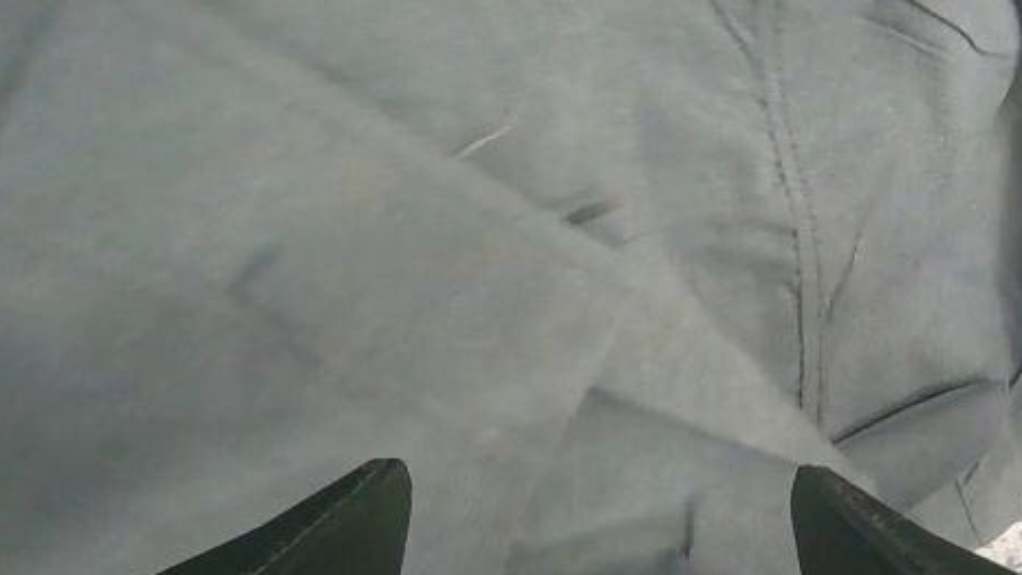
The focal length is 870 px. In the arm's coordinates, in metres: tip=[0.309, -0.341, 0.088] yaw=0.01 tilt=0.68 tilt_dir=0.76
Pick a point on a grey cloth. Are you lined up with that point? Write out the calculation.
Grey cloth: pixel (606, 183)
Going straight down, the gripper lands at: (462, 355)
Offset right in the image ≈ 0.039 m
Offset up in the image ≈ 0.035 m
Image right, in the arm's axes = (cos(yaw), sin(yaw)) = (cos(0.01), sin(0.01)) = (1.000, 0.010)
Image up, in the arm's axes = (-sin(yaw), cos(yaw)) = (-0.010, 1.000)
Move = offset right × image right + offset up × image up = 0.039 × (1.000, 0.010) + 0.035 × (-0.010, 1.000) = (0.039, 0.035) m
New position = tip + move = (0.309, -0.341) + (0.039, 0.035) = (0.348, -0.306) m
Length of the move = √(0.039² + 0.035²) = 0.052 m
Lined up (within 0.02 m)? 0.052 ≥ 0.02, so no
